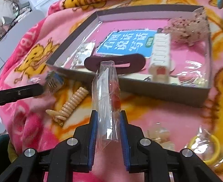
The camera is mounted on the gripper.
Camera-to-plastic bag at column 107, row 95 range? Tell me briefly.
=> Its depth is about 120 millimetres.
Along the viewing direction, how far away is pixel column 97, row 65? Tell me briefly.
=> I'd say 240 millimetres.
I'm trying to figure out if pixel column 153, row 34 or pixel column 117, row 59 is closer to the camera. Which? Tell me briefly.
=> Going with pixel column 117, row 59.
Quick check: how far is pixel column 161, row 95 from the plastic bag at column 107, row 95? Tell me briefly.
=> It's about 82 millimetres.
What's the camera depth reading for pixel column 91, row 67? Tell me briefly.
=> The depth is 248 millimetres.
Distance of pixel column 211, row 149 from the lens? Tell me briefly.
=> It's 108 millimetres away.
